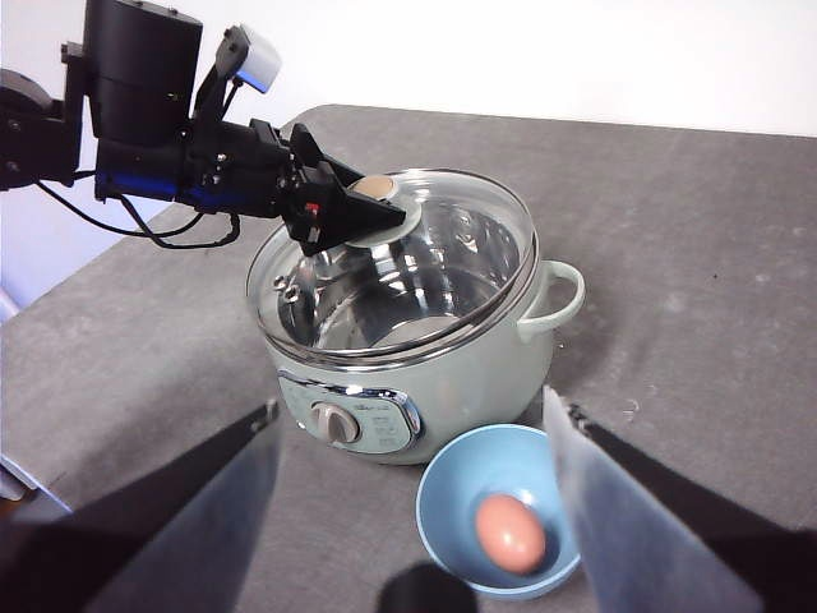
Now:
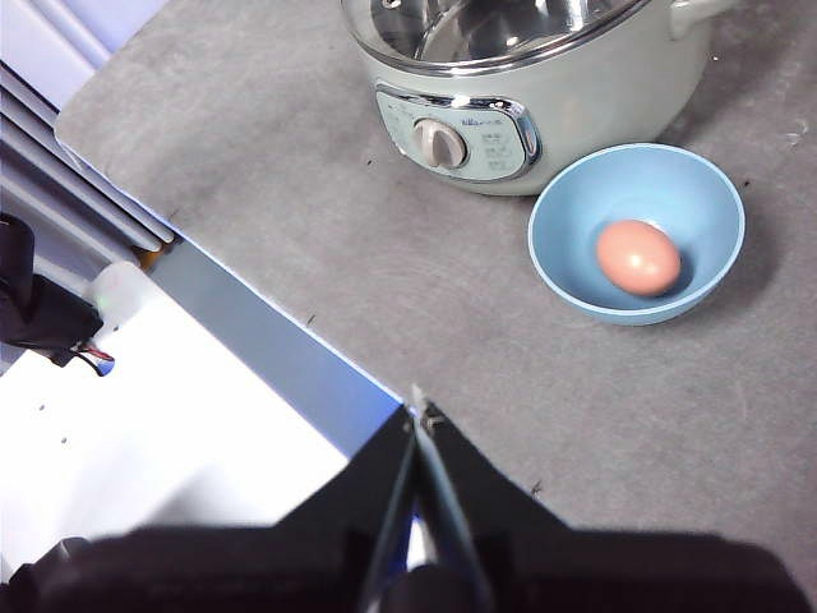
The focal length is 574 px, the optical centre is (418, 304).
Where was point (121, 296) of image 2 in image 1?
out of view
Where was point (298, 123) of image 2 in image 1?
[200, 387]
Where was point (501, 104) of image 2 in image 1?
[388, 393]
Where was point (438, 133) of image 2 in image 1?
[333, 415]
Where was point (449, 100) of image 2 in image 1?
[344, 389]
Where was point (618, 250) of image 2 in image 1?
[493, 526]
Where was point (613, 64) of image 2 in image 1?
[477, 364]
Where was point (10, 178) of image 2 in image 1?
out of view
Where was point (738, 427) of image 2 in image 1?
out of view
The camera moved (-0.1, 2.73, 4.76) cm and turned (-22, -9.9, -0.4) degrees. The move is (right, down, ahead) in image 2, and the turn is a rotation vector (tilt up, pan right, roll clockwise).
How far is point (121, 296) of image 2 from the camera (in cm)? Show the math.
Match in image 1: out of view, so can't triangulate
Estimated depth ≈ 54.7 cm
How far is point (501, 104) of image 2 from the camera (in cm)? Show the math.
Match in image 1: (388, 393)
Lens distortion: small
Corrected for the turn = (388, 393) rotated by (22, 9.9, 0.4) degrees = (489, 169)
Disparity in y = 169 - 104 = 65 px
Pixels from centre = 169 - 304 = -135 px
Depth = (focal length * move down - pixels from centre * move ahead) / disparity = (574 * 2.73 - (-135) * 4.76) / 65 = (1567.02 - (-642.6)) / 65 = 2209.62 / 65 = 34.0 cm
